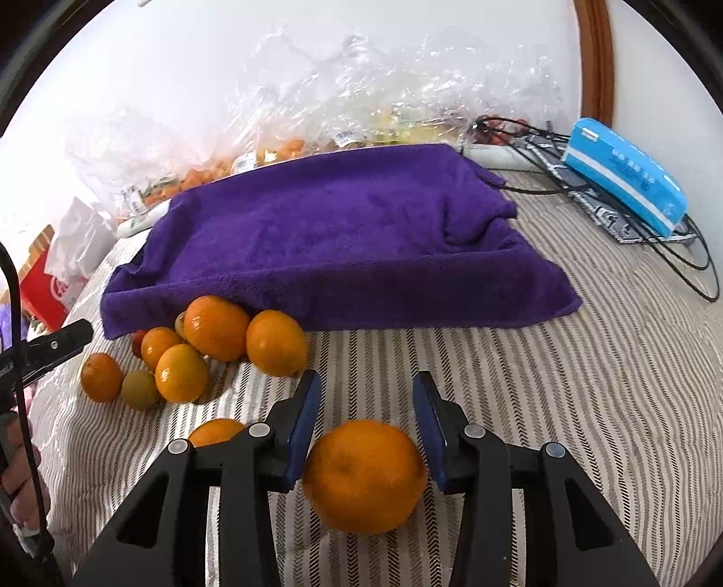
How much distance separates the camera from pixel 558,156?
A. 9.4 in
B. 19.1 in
A.
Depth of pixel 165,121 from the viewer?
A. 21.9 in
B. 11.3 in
B.
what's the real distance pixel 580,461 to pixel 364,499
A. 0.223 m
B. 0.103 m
B.
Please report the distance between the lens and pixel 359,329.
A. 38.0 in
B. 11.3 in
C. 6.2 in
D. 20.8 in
C.
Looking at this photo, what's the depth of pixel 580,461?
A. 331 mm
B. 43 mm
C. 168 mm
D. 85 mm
D.
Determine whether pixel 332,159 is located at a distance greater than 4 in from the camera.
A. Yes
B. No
A.
